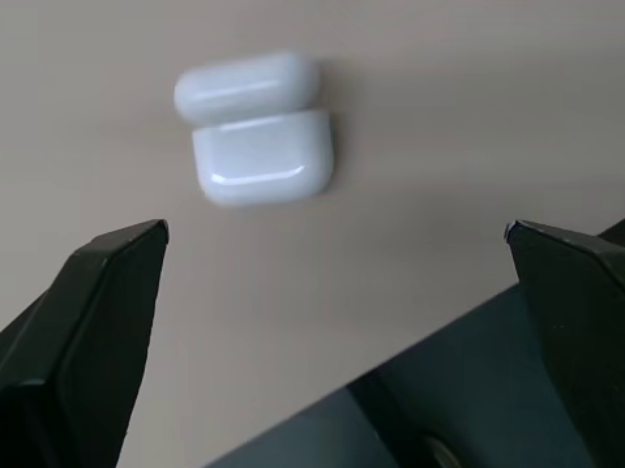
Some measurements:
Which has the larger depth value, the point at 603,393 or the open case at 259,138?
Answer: The open case at 259,138
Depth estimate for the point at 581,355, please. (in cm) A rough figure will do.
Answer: 8 centimetres
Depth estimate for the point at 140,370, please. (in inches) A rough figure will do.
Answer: 3 inches
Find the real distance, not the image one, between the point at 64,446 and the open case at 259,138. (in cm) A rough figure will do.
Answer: 12 centimetres
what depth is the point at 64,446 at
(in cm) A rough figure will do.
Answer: 6 centimetres
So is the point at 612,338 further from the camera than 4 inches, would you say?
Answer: No
